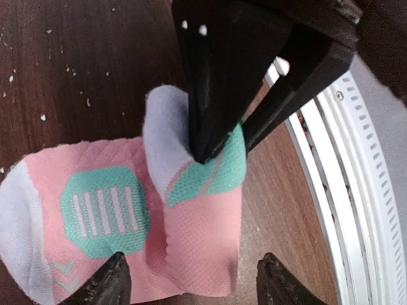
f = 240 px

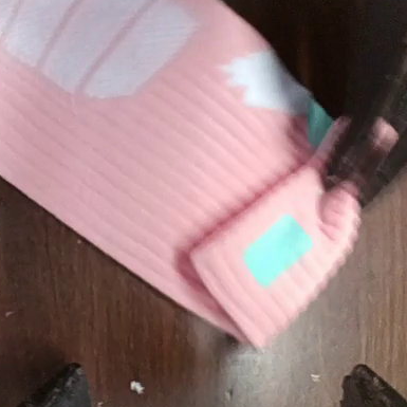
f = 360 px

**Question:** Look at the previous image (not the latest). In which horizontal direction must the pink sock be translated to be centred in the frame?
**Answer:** right

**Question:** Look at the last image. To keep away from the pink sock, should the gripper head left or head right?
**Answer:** right

